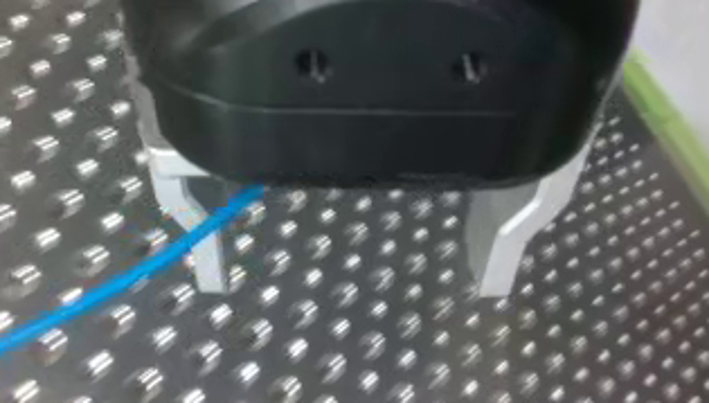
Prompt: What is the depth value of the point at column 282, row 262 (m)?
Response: 0.272m.

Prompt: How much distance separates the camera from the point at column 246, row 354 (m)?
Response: 0.243m.

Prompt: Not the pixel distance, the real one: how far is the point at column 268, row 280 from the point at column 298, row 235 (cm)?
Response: 2.7cm.

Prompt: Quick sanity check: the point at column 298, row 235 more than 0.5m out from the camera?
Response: No.

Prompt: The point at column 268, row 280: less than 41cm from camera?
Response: Yes.

